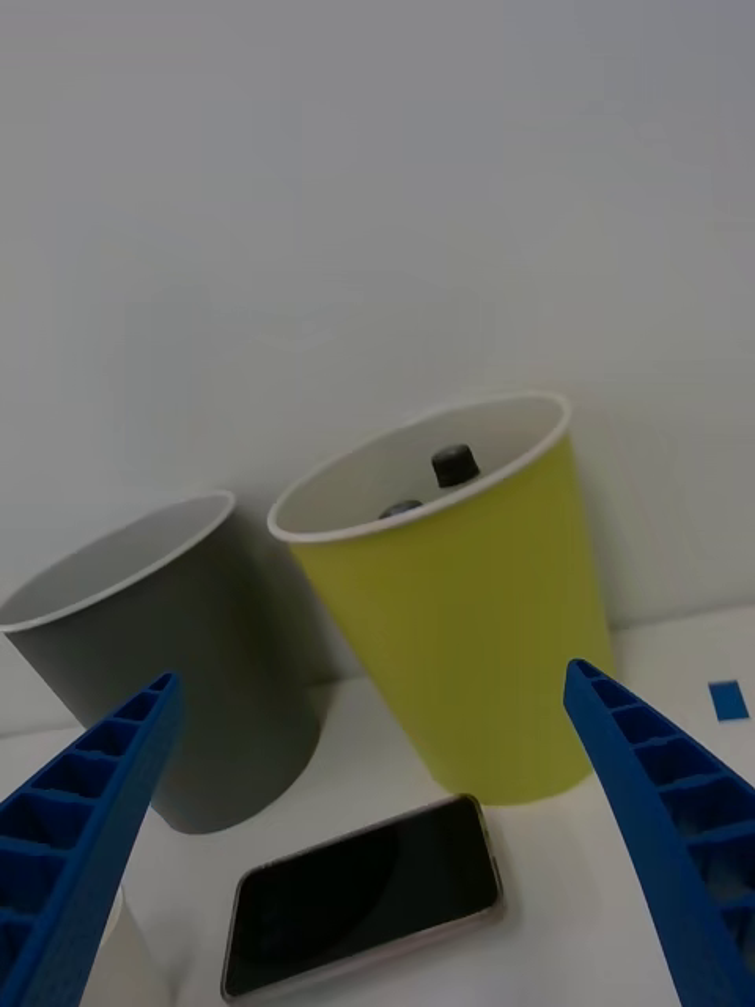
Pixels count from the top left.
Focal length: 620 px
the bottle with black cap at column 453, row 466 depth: 46cm
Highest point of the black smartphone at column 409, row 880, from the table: 4cm
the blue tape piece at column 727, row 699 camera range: 42cm
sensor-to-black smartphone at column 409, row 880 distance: 34cm
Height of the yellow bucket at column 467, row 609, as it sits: 23cm
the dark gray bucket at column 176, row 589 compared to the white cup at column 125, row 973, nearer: The white cup
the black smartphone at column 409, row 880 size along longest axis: 16cm
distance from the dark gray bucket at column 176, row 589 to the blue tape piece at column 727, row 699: 39cm
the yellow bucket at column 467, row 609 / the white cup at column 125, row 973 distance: 28cm
